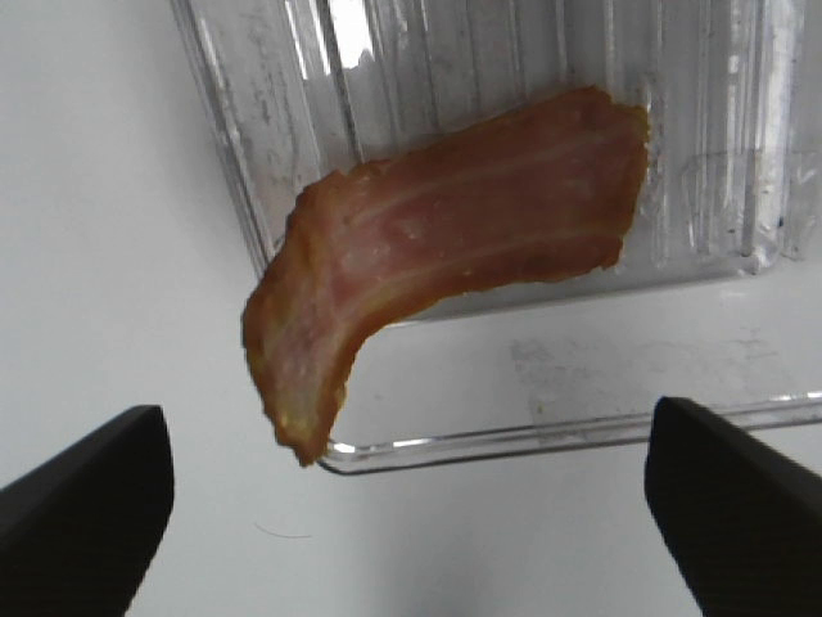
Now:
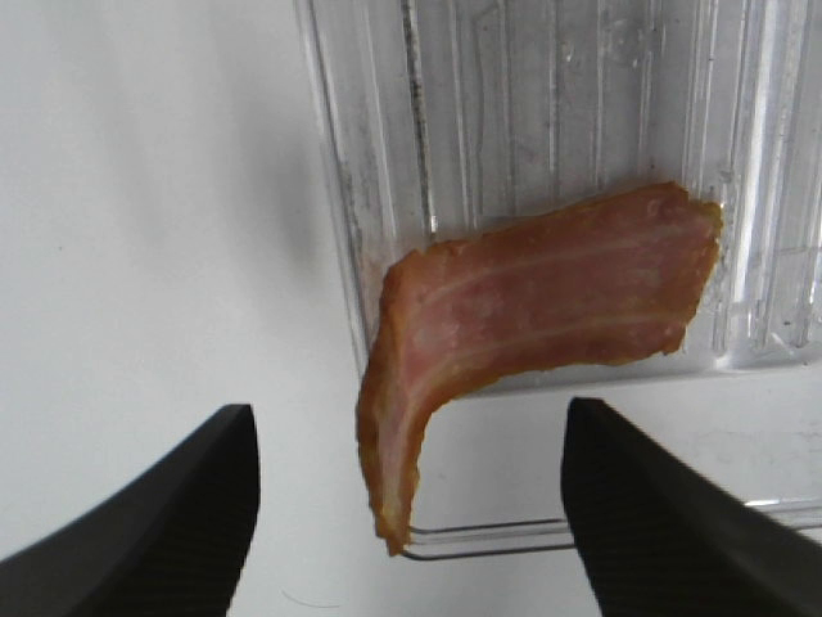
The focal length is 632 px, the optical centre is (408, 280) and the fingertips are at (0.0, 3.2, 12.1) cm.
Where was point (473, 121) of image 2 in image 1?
[386, 33]
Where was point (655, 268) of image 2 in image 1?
[585, 178]
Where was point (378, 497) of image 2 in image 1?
[273, 405]
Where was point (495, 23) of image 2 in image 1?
out of view
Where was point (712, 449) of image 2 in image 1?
[647, 360]
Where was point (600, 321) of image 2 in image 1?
[534, 237]
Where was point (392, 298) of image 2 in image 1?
[303, 215]
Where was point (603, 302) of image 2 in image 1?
[535, 217]
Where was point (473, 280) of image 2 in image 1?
[401, 200]
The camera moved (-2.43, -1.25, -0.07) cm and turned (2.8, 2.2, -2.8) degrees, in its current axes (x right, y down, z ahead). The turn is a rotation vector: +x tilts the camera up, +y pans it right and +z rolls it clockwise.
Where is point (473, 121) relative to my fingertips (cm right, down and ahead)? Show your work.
In image 1: (386, 33)
Lens distortion: small
With the camera's turn undone = (386, 33) rotated by (-2.8, -2.2, 2.8) degrees = (373, 66)
Shift in x = 373 - 473 = -100 px
Pixels from centre = 373 - 408 = -35 px
Depth = (focal length · move right - pixels from centre · move ahead) / shift = (632 · (-2.43) - (-35) · (-0.07)) / (-100) = (-1535.76 - 2.45) / (-100) = -1538.21 / (-100) = 15.4 cm
Right of the camera = (x - centre x) · depth / focal length = (473 - 408) · 15.4 / 632 = 1.6 cm
Down from the camera = (y - centre y) · depth / focal length = (121 - 280) · 15.4 / 632 = -3.9 cm
From the fingertips = (right, down, depth) - fingertips = (1.6, -3.9, 15.4) - (0.0, 3.2, 12.1) = (1.6, -7.1, 3.3) cm
Between the fingers? no
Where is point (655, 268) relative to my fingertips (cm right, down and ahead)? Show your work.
In image 1: (585, 178)
Lens distortion: small
With the camera's turn undone = (585, 178) rotated by (-2.8, -2.2, 2.8) degrees = (562, 218)
Shift in x = 562 - 655 = -93 px
Pixels from centre = 562 - 408 = 154 px
Depth = (focal length · move right - pixels from centre · move ahead) / shift = (632 · (-2.43) - 154 · (-0.07)) / (-93) = (-1535.76 - (-10.78)) / (-93) = -1524.98 / (-93) = 16.4 cm
Right of the camera = (x - centre x) · depth / focal length = (655 - 408) · 16.4 / 632 = 6.4 cm
Down from the camera = (y - centre y) · depth / focal length = (268 - 280) · 16.4 / 632 = -0.3 cm
From the fingertips = (right, down, depth) - fingertips = (6.4, -0.3, 16.4) - (0.0, 3.2, 12.1) = (6.4, -3.5, 4.3) cm
Between the fingers? no
